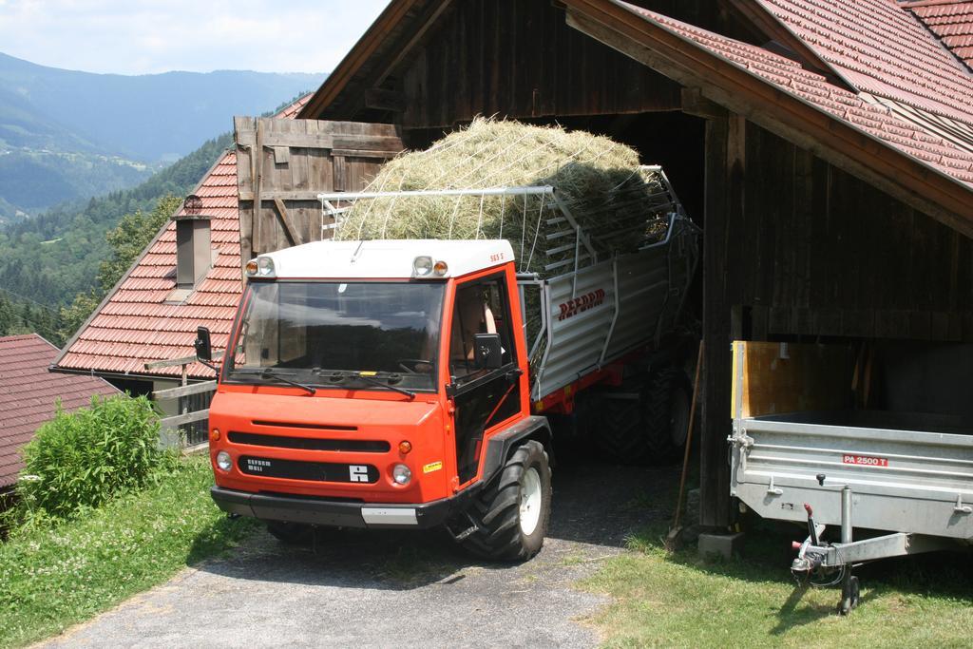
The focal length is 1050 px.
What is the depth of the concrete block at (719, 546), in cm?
843.8
